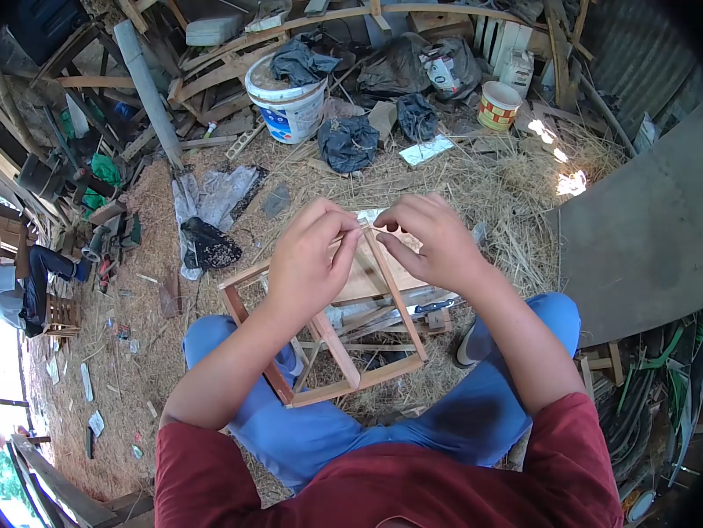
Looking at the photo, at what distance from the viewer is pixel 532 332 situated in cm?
27.4

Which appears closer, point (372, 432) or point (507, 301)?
point (507, 301)

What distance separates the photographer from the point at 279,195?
102.5cm

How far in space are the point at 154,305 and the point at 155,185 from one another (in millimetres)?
568

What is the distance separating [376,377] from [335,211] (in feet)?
0.762

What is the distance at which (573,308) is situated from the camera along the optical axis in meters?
0.333

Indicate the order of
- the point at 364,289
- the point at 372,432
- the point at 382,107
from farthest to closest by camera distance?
the point at 382,107
the point at 364,289
the point at 372,432

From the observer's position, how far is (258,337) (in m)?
0.273

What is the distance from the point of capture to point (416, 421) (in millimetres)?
469

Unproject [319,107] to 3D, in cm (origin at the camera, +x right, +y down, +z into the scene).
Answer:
(-12.1, -62.1, 94.0)

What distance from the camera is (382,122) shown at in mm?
1017

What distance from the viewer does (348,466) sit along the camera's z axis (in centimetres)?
32.3

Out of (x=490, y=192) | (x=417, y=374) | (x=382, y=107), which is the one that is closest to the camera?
(x=417, y=374)

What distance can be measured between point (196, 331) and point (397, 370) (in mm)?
310

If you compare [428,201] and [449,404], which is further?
[449,404]

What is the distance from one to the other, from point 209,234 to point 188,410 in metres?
0.820

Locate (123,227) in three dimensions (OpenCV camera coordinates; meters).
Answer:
(-1.067, -0.179, 0.921)

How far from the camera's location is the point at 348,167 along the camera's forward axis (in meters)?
1.000

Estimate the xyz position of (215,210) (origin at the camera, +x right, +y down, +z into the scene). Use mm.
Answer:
(-555, -224, 994)

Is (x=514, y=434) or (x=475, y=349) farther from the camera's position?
(x=475, y=349)

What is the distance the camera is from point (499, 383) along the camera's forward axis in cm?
36.0

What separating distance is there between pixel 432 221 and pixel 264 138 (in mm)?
1124

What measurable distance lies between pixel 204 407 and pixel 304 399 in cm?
15.0
